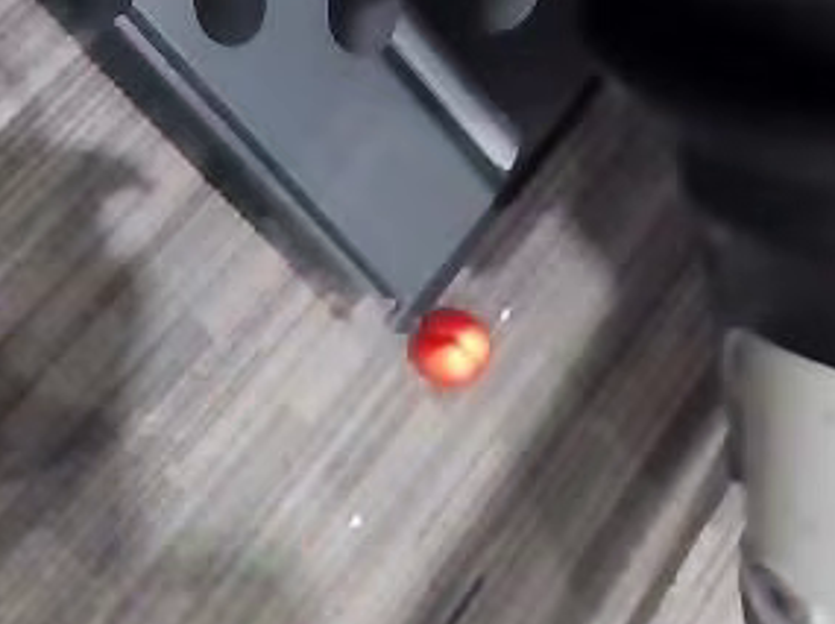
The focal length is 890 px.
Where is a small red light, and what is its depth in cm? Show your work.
Position in the image: (449, 347)
Edge pixels: (429, 380), (473, 314)
Apparent size = √((473 - 429)² + (380 - 314)²) = 79 px
Real size ≈ 6.4 cm
Distance = focal length · real size / apparent size = 890 · 6.4 / 79 = 72.1 cm
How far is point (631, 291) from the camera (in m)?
0.85
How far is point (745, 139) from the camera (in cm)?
6.8
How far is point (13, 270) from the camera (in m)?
0.59
